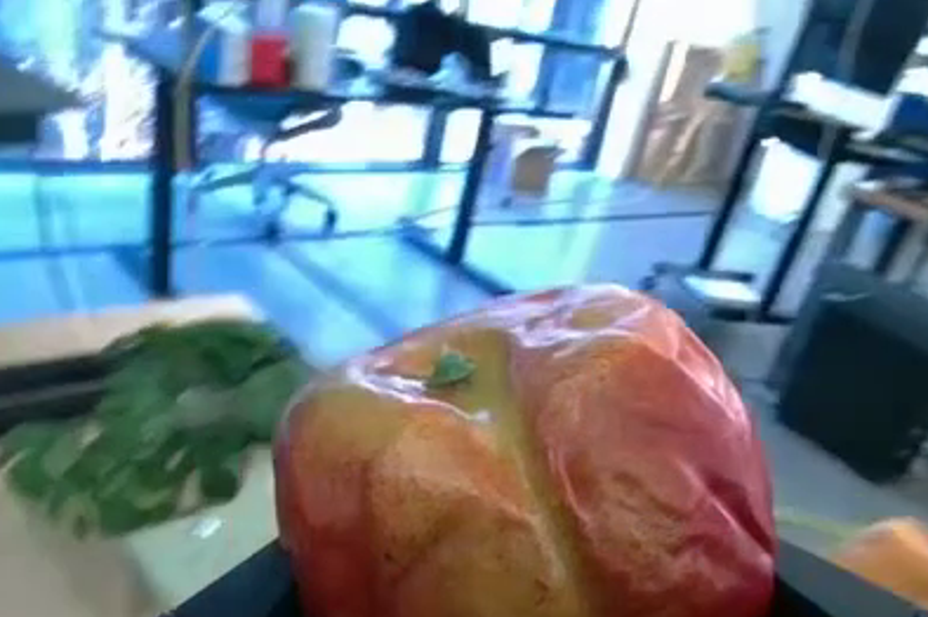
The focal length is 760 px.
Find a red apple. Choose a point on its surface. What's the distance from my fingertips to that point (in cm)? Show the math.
Where the fingertips would meet: at (531, 542), depth ≈ 10.9 cm
Red apple: at (526, 542), depth ≈ 7.5 cm
Forward = object depth - fingertip depth = 7.5 - 10.9 = -3.4 cm
Right of the fingertips ≈ -0.4 cm
Down from the fingertips ≈ -0.6 cm
Total distance = √(forward² + right² + down²) = √((-3.4)² + (-0.4)² + (-0.6)²) = 3.5 cm
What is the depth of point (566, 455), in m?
0.076
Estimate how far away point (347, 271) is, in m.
3.200
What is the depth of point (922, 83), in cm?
327.6
